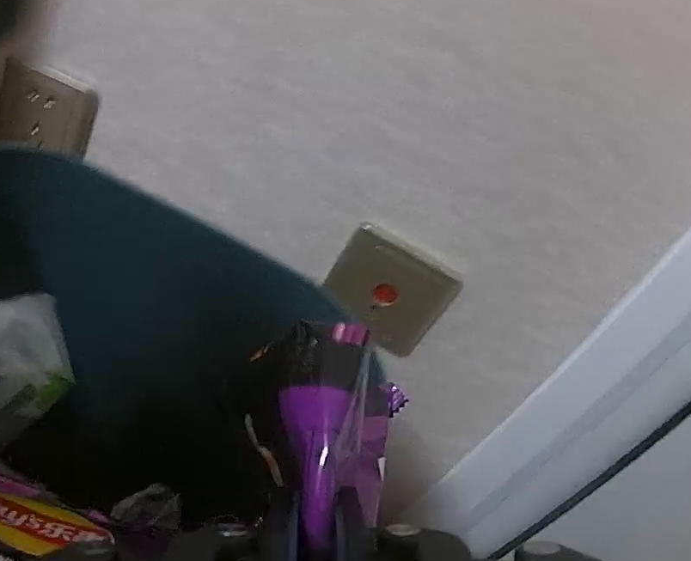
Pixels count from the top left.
How much distance separates the camera from the point at (151, 13)? I need it in mm.
Answer: 380
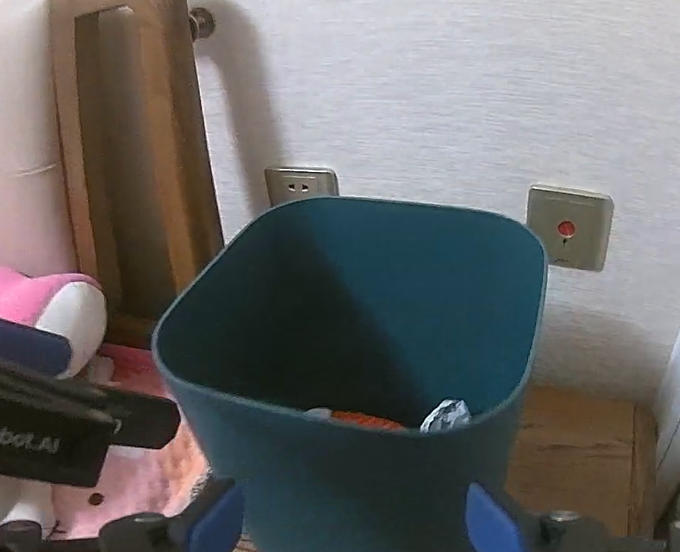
How much distance separates the camera from the point at (597, 262)? I need it in mm.
Answer: 562
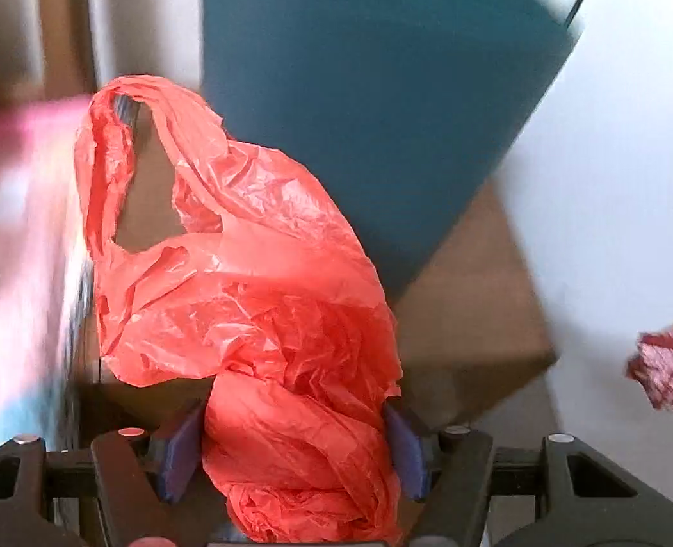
How much distance separates the camera from the point at (640, 211)? I need it in mm.
Answer: 436
